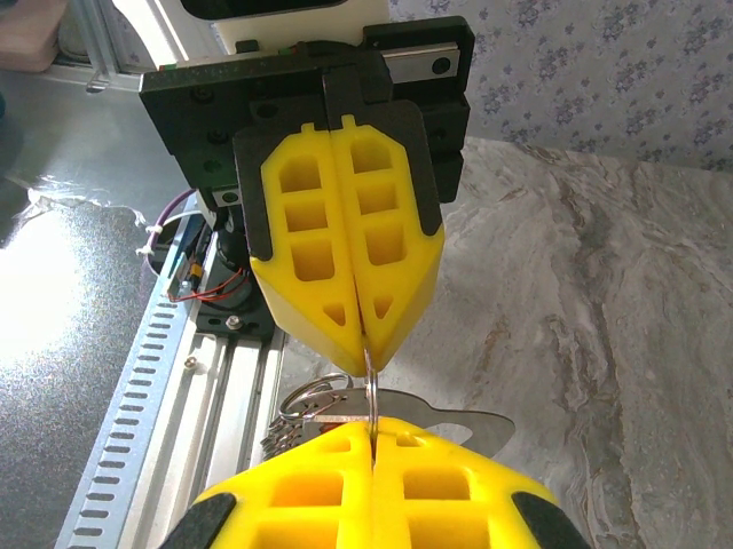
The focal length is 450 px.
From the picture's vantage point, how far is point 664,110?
66.9cm

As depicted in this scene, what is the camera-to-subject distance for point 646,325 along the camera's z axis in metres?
0.480

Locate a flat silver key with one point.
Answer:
(458, 418)

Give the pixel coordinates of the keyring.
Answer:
[369,383]

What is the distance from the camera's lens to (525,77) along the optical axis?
63.2 centimetres

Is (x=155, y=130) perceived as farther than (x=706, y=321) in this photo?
Yes

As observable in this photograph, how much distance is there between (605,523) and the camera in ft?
1.160

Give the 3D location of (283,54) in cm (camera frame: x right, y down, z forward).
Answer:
(-2.6, -6.7, 13.4)

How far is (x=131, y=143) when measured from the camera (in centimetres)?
53.5

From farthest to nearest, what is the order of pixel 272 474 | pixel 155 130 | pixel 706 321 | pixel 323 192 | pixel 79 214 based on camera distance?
pixel 155 130 > pixel 706 321 > pixel 79 214 > pixel 323 192 > pixel 272 474

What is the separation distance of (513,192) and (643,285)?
0.189 metres

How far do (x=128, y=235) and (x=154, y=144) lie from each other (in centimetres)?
14.5

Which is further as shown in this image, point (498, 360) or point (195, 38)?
point (498, 360)

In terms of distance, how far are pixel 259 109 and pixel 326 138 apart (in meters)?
0.026

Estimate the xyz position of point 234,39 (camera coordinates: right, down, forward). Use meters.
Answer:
(-0.042, -0.075, 0.140)

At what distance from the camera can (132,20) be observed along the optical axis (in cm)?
39.0

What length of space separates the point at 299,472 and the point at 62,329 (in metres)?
0.408

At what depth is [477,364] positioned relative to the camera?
42.4cm

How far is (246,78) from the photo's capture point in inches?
4.95
